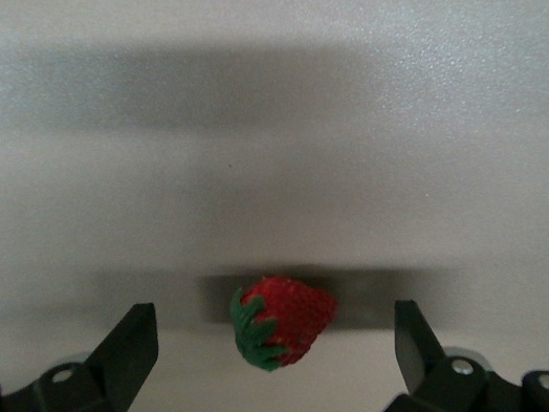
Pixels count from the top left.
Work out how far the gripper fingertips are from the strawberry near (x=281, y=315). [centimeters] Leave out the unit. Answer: 2.0
